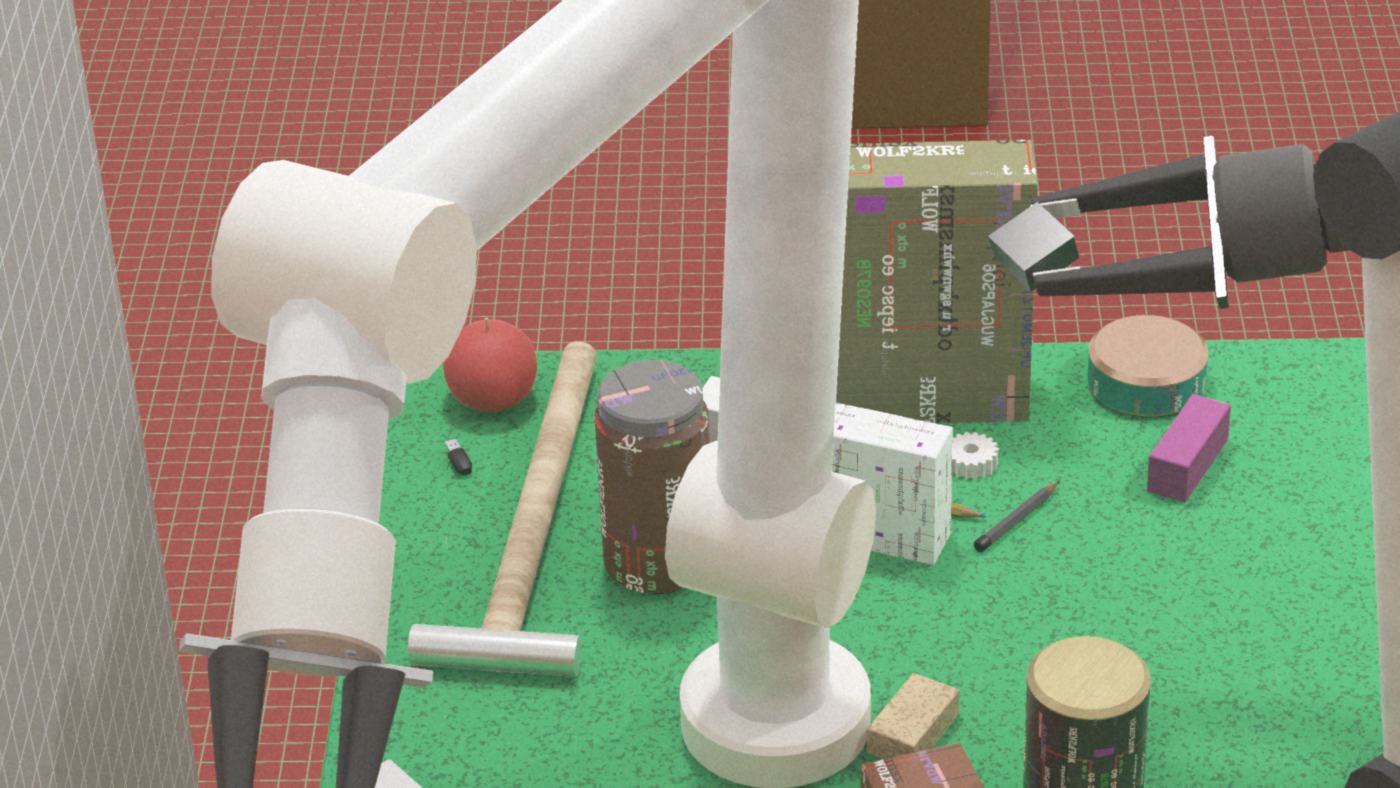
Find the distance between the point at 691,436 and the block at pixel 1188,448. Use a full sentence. The 3D distance between the point at 691,436 and the block at pixel 1188,448 comes to 0.37 m.
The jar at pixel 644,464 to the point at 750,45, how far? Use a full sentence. Measured point to point, the jar at pixel 644,464 and the point at 750,45 are 0.40 m apart.
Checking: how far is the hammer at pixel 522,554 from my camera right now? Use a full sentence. From the lens, the hammer at pixel 522,554 is about 2.29 m away.
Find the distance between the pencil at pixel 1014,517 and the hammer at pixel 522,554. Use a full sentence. distance from the pencil at pixel 1014,517 to the hammer at pixel 522,554 is roughly 0.34 m
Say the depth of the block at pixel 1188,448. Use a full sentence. From the lens, the block at pixel 1188,448 is about 2.35 m away.
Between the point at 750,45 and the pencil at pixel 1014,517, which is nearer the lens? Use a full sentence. In the comparison between the pencil at pixel 1014,517 and the point at 750,45, the closer to the camera is the point at 750,45.
